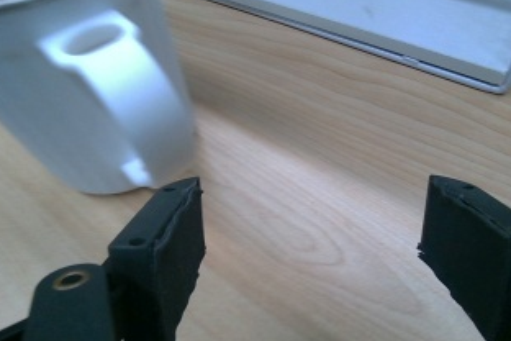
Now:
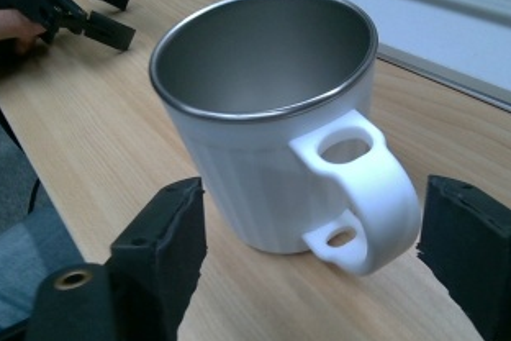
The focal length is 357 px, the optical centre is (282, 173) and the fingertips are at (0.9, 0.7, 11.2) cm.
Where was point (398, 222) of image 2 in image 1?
[160, 125]
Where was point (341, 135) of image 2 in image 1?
[97, 33]
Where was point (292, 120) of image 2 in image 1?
[37, 11]
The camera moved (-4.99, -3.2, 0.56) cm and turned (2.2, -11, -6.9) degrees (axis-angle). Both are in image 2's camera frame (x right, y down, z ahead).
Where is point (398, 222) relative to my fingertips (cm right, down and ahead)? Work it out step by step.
In image 1: (160, 125)
Lens distortion: small
Without the rotation = (160, 125) rotated by (-2.2, 11, 6.9) degrees = (238, 131)
Parallax in x = 238 − 398 = -160 px
Pixels from centre = 238 − 282 = -44 px
Depth = (focal length × move right − pixels from centre × move ahead) ÷ parallax = (357 × (-4.99) − (-44) × 0.56) ÷ (-160) = (-1781.43 − (-24.64)) ÷ (-160) = -1756.79 ÷ (-160) = 11.0 cm
Right of the camera = (x − centre x) × depth ÷ focal length = (398 − 282) × 11.0 ÷ 357 = 3.6 cm
Down from the camera = (y − centre y) × depth ÷ focal length = (222 − 173) × 11.0 ÷ 357 = 1.5 cm
Offset = (right, down, depth) − fingertips = (3.6, 1.5, 11.0) − (0.9, 0.7, 11.2) = (2.7, 0.8, -0.2) cm
Between the fingers? maybe
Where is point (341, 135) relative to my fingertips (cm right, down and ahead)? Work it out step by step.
In image 1: (97, 33)
Lens distortion: small
Without the rotation = (97, 33) rotated by (-2.2, 11, 6.9) degrees = (194, 42)
Parallax in x = 194 − 341 = -147 px
Pixels from centre = 194 − 282 = -88 px
Depth = (focal length × move right − pixels from centre × move ahead) ÷ parallax = (357 × (-4.99) − (-88) × 0.56) ÷ (-147) = (-1781.43 − (-49.28)) ÷ (-147) = -1732.15 ÷ (-147) = 11.8 cm
Right of the camera = (x − centre x) × depth ÷ focal length = (341 − 282) × 11.8 ÷ 357 = 2.0 cm
Down from the camera = (y − centre y) × depth ÷ focal length = (135 − 173) × 11.8 ÷ 357 = -1.3 cm
Offset = (right, down, depth) − fingertips = (2.0, -1.3, 11.8) − (0.9, 0.7, 11.2) = (1.1, -2.0, 0.6) cm
Between the fingers? maybe
